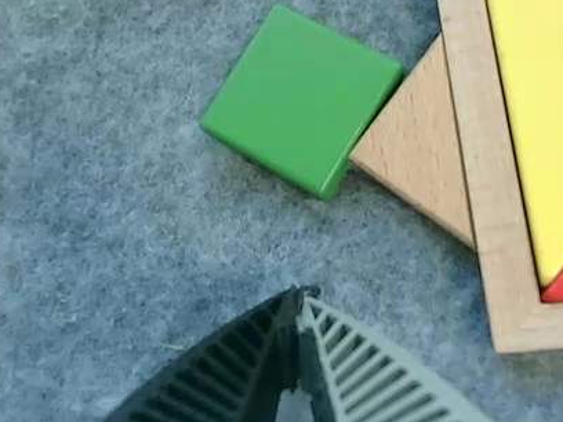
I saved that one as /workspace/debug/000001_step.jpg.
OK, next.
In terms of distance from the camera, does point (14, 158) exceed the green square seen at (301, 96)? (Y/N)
Y
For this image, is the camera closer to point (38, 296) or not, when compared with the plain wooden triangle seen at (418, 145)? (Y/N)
N
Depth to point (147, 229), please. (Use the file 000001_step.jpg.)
About 164 mm.
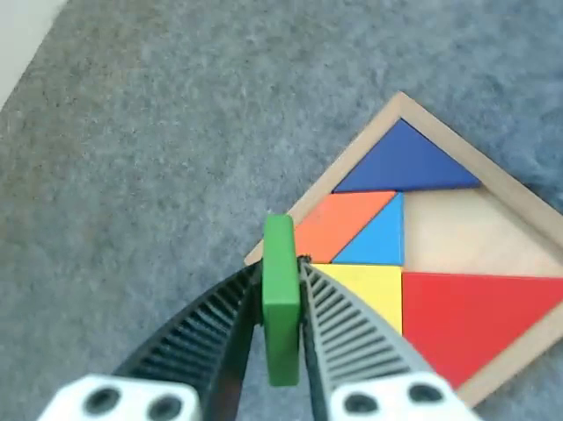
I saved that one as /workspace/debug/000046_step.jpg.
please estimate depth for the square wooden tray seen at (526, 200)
About 168 mm.
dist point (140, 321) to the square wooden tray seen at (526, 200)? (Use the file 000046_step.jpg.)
It's about 234 mm.
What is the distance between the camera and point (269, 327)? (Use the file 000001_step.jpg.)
It's 122 mm away.
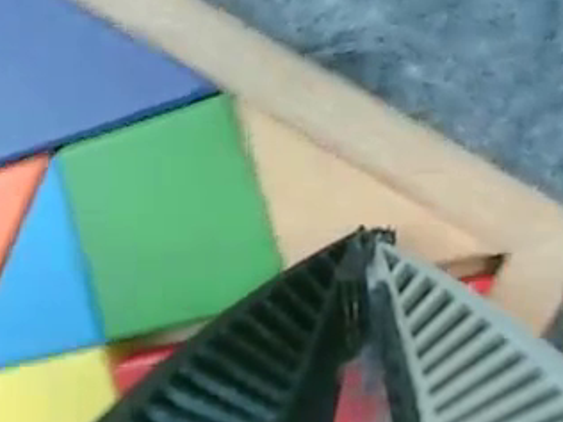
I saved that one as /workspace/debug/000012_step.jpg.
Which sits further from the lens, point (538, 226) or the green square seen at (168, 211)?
I think the green square seen at (168, 211).
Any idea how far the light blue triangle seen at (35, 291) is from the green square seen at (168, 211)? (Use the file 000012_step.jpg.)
Looks like 31 mm.
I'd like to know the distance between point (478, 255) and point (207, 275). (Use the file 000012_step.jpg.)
Somewhere around 44 mm.
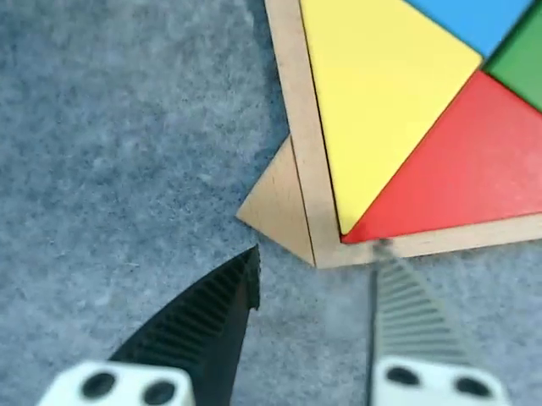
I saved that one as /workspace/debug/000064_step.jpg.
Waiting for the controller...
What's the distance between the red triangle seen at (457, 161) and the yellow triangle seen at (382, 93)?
roughly 32 mm
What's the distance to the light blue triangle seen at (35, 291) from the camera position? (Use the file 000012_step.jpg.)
I'd say 151 mm.
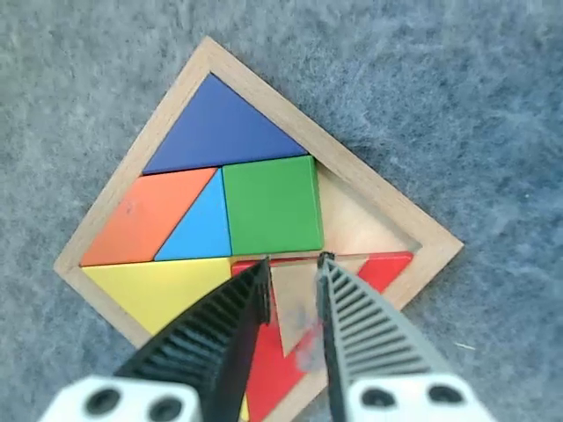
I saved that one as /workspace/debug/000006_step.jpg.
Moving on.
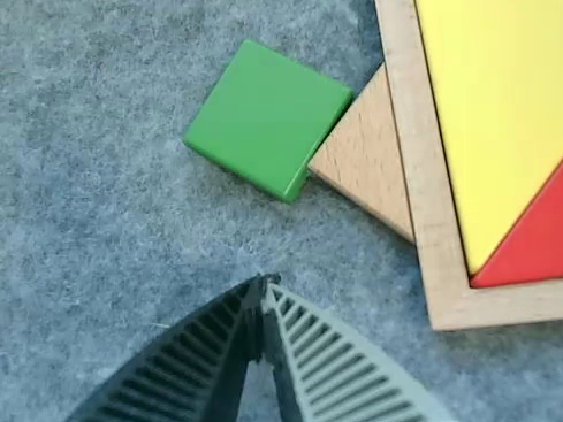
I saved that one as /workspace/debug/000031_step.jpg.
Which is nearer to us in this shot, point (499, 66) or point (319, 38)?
Point (499, 66) is closer.
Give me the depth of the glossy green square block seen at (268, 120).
145 mm or so.
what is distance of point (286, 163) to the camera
Around 142 mm.
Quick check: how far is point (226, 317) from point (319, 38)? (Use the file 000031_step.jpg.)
Roughly 90 mm in a straight line.
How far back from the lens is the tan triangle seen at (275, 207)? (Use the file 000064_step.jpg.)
It's 134 mm away.
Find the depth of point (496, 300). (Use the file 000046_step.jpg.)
Somewhere near 168 mm.
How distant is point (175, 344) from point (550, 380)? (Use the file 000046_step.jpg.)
Looks like 160 mm.
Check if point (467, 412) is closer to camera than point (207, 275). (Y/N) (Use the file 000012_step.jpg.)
Y
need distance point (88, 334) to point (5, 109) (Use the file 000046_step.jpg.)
About 224 mm apart.
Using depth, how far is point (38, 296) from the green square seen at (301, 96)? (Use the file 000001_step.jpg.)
It's about 89 mm.
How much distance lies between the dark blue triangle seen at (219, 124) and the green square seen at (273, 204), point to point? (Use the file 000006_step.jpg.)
Estimated: 37 mm.
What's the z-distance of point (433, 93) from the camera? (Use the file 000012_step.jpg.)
Close to 125 mm.
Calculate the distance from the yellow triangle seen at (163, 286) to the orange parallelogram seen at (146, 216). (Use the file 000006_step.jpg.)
About 30 mm.
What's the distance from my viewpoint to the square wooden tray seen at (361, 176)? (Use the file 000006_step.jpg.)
Close to 142 mm.
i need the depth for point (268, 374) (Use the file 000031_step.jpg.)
The depth is 142 mm.
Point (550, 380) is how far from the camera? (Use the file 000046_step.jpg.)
164 mm, roughly.
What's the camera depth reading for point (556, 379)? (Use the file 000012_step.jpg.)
91 mm or so.
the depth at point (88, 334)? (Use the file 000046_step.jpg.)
It's 285 mm away.
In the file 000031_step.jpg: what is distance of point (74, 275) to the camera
It's about 164 mm away.
